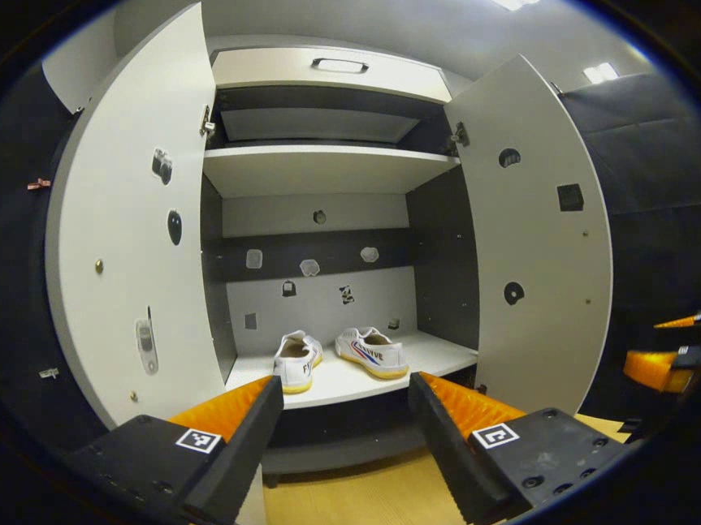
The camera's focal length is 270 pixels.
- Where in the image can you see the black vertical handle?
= Not visible
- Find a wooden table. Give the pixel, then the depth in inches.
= Wooden table not found
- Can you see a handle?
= Yes
